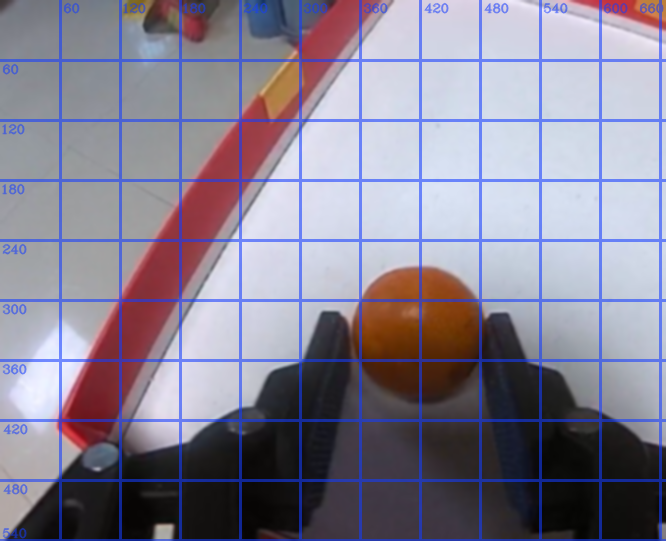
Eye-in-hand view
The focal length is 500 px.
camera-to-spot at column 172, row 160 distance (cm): 134
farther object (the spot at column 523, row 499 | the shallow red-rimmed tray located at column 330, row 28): shallow red-rimmed tray located at column 330, row 28
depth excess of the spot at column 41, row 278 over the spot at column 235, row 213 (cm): 104
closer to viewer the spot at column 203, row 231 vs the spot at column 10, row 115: spot at column 203, row 231
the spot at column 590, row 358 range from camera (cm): 13
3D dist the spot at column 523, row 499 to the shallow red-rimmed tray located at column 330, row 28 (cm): 17
